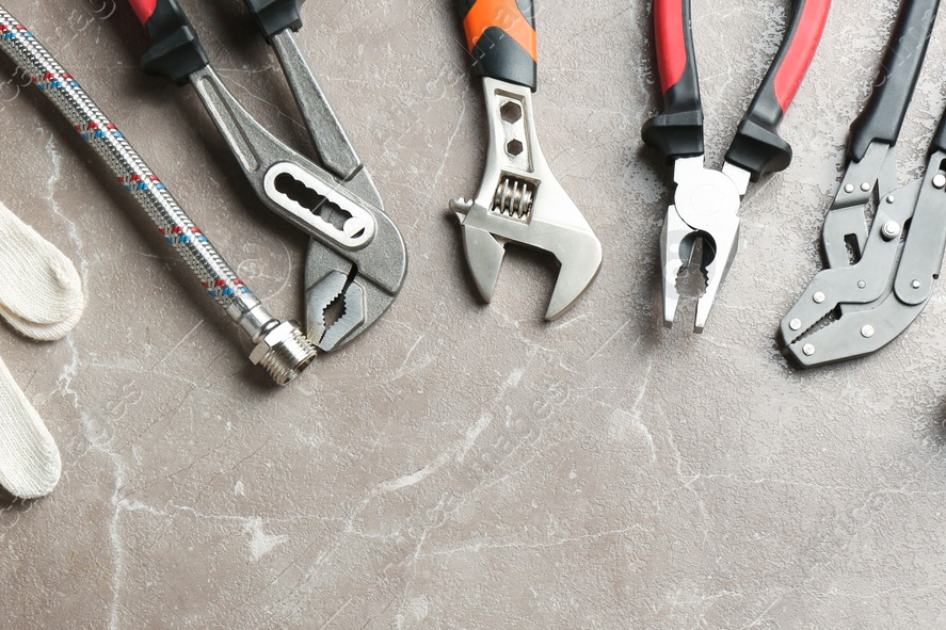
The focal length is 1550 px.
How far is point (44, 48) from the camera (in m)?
0.67
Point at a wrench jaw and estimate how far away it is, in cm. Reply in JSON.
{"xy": [524, 204], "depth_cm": 66.1}
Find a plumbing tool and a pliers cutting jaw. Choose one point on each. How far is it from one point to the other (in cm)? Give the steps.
Plumbing tool: at (917, 208), depth ≈ 66.3 cm
Pliers cutting jaw: at (701, 231), depth ≈ 65.4 cm
Offset across the image ≈ 9.5 cm
Depth offset = 66.3 − 65.4 = 0.9 cm
Distance = √(offset across the image² + depth offset²) = √(9.5² + 0.9²) = 9.5 cm
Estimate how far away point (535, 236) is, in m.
0.66
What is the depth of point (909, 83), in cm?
66.5
